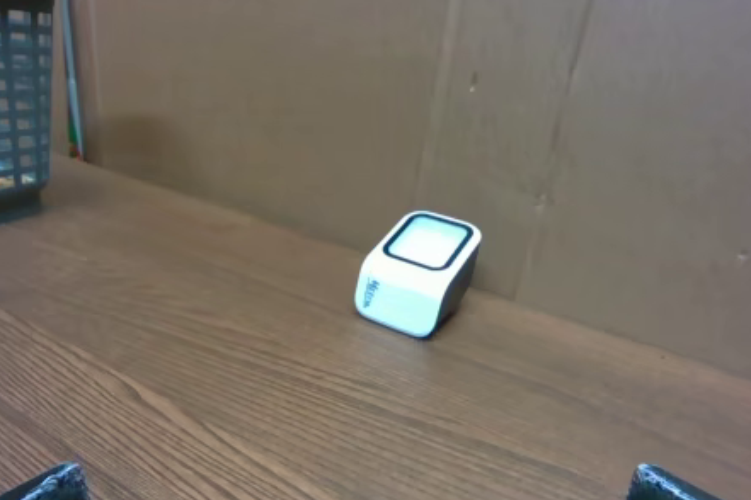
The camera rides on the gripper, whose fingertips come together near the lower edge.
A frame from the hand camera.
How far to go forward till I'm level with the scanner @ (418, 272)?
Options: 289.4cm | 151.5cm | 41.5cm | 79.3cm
41.5cm
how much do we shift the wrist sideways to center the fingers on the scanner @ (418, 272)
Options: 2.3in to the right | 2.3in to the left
2.3in to the right
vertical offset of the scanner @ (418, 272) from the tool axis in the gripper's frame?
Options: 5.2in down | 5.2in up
5.2in down
